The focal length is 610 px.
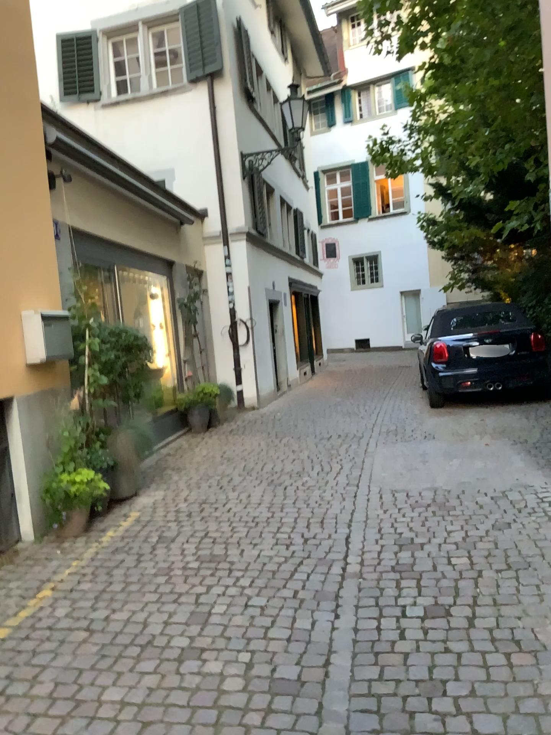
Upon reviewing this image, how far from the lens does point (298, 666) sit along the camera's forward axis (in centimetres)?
243

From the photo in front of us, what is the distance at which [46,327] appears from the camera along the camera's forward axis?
436 cm

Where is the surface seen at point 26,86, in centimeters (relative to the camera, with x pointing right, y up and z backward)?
(-178, 195, -439)

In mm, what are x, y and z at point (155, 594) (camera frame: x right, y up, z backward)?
(-621, -1222, -3193)

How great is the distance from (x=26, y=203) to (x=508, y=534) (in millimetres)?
3841

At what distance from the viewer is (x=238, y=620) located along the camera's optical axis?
2.84m

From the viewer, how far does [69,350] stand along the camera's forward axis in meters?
4.58

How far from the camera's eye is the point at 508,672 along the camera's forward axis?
2268 mm

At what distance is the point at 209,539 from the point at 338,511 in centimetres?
98

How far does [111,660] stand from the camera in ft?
8.46

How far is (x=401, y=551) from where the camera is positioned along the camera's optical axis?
11.5 ft

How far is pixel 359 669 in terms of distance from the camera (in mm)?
2377

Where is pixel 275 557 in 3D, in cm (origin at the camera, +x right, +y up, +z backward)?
(1, -116, -360)

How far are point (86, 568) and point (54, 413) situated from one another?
1235 millimetres

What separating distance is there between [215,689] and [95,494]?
7.47ft

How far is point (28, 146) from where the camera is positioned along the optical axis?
14.3 feet

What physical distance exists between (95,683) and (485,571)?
75.9 inches
